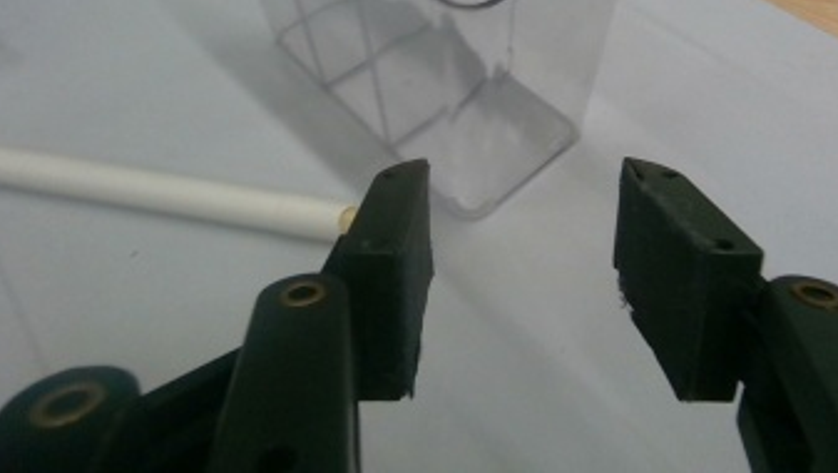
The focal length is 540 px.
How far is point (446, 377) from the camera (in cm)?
15.1
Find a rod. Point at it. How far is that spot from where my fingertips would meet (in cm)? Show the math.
Where the fingertips would meet: pixel (518, 205), depth ≈ 11.2 cm
Rod: pixel (150, 195), depth ≈ 17.7 cm
Forward = object depth - fingertip depth = 17.7 - 11.2 = 6.5 cm
Right of the fingertips ≈ -11.6 cm
Down from the fingertips ≈ 0.1 cm
Distance = √(forward² + right² + down²) = √(6.5² + (-11.6)² + 0.1²) = 13.3 cm
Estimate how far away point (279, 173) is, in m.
0.191
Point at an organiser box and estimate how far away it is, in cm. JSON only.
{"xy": [448, 26], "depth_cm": 11.6}
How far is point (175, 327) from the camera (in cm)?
15.9
